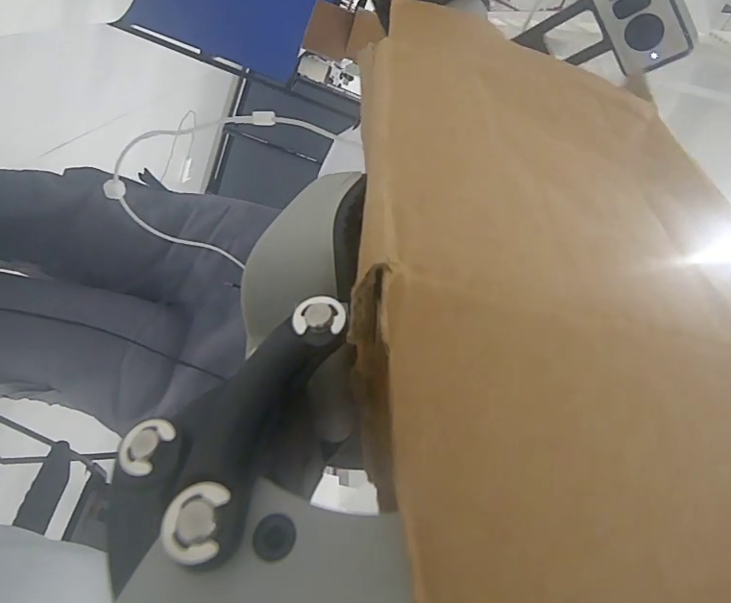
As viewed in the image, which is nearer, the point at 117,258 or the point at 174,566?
the point at 174,566

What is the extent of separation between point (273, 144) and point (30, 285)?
3.360 meters

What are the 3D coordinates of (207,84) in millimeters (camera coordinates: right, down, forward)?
(-1237, -1660, 3349)

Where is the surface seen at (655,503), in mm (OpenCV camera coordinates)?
(41, 28, 67)

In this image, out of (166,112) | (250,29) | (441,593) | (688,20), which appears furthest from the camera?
(166,112)

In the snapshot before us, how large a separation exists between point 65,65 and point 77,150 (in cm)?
42.9

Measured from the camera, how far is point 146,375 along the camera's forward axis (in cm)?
74.5

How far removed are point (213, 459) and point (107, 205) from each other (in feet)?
2.929

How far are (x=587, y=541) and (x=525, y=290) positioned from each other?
3.5cm

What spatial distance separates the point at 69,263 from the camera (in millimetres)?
826

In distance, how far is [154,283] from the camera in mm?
819

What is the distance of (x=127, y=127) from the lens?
229.3 centimetres

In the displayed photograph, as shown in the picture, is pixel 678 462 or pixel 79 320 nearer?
pixel 678 462

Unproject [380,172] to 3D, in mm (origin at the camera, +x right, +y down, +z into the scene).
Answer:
(3, -25, 89)

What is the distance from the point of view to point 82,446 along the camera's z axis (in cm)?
228.2

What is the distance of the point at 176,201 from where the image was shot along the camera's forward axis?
2.748 feet

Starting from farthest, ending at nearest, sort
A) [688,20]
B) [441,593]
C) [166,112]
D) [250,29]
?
[166,112]
[250,29]
[688,20]
[441,593]

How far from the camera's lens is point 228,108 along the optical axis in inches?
157.98

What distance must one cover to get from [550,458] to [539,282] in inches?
1.03

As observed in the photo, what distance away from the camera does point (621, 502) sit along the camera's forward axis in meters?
0.067

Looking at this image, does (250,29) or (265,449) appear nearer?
(265,449)

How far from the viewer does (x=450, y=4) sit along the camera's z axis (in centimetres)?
18.3

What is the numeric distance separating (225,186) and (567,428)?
430.6 centimetres
